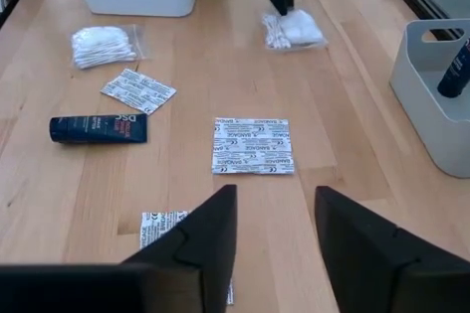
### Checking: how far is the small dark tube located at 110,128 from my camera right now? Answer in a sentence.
By my estimate, the small dark tube located at 110,128 is 0.371 metres from the camera.

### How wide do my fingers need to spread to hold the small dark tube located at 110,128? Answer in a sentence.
The small dark tube located at 110,128 has a width of 0.032 metres.

